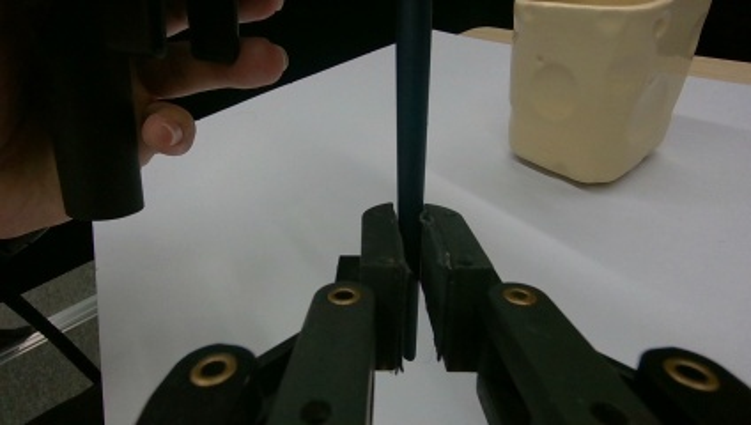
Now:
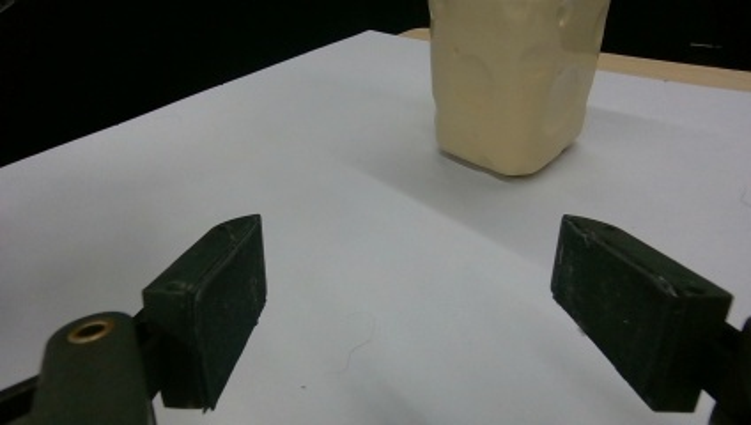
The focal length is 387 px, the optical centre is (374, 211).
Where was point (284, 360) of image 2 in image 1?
hidden
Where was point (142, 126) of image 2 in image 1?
[222, 122]
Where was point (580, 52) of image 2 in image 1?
[673, 59]
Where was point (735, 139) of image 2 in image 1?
out of view
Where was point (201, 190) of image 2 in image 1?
[281, 185]
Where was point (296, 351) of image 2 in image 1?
hidden
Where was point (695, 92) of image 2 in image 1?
out of view
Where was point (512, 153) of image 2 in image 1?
[592, 161]
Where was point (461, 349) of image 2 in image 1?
hidden
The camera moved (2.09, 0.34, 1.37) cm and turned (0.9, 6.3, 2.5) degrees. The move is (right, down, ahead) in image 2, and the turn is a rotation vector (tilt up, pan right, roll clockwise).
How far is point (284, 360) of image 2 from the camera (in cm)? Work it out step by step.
Same point in image 1: hidden, so can't triangulate
Depth ≈ 17.1 cm
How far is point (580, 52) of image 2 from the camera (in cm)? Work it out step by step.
Same point in image 1: (673, 59)
Lens distortion: small
Corrected for the turn = (673, 59) rotated by (-0.9, -6.3, -2.5) degrees = (603, 66)
Parallax in x = 603 − 580 = 23 px
Pixels from centre = 603 − 374 = 229 px
Depth = (focal length × move right − pixels from centre × move ahead) / parallax = (387 × 2.09 − 229 × 1.37) / 23 = (808.83 − 313.73) / 23 = 495.1 / 23 = 21.5 cm
